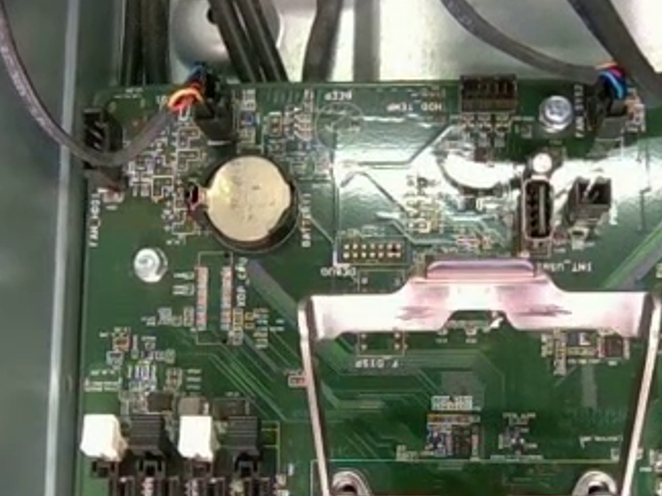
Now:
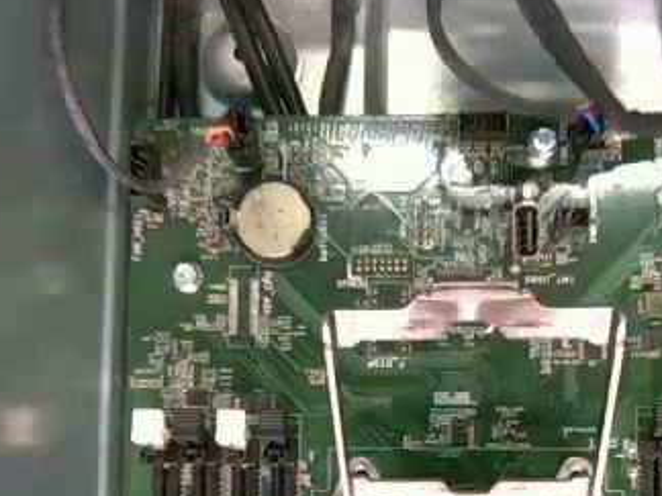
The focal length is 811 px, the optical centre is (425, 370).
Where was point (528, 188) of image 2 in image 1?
[539, 161]
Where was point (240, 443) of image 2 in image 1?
[206, 454]
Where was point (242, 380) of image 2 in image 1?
[212, 383]
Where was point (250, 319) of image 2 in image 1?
[221, 312]
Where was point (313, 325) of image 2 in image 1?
[291, 316]
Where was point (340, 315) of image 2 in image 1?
[319, 300]
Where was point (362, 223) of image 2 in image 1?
[350, 203]
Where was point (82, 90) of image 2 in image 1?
[24, 46]
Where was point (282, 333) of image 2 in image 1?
[258, 328]
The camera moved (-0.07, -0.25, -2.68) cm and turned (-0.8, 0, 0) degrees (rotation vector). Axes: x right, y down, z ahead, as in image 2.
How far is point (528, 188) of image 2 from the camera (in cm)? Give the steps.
In image 1: (539, 161)
Lens distortion: small
Corrected for the turn = (539, 161) rotated by (0.8, 0, 0) degrees = (539, 149)
Disparity in y = 149 - 188 = -39 px
Pixels from centre = 149 - 370 = -221 px
Depth = (focal length * move down - pixels from centre * move ahead) / disparity = (811 * (-0.25) - (-221) * (-2.68)) / (-39) = (-202.75 - 592.28) / (-39) = -795.03 / (-39) = 20.4 cm
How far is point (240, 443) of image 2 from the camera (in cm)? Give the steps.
In image 1: (206, 454)
Lens distortion: small
Corrected for the turn = (206, 454) rotated by (0.8, 0, 0) degrees = (206, 443)
Disparity in x = 206 - 240 = -34 px
Pixels from centre = 206 - 425 = -219 px
Depth = (focal length * move right - pixels from centre * move ahead) / disparity = (811 * (-0.07) - (-219) * (-2.68)) / (-34) = (-56.77 - 586.92) / (-34) = -643.69 / (-34) = 18.9 cm
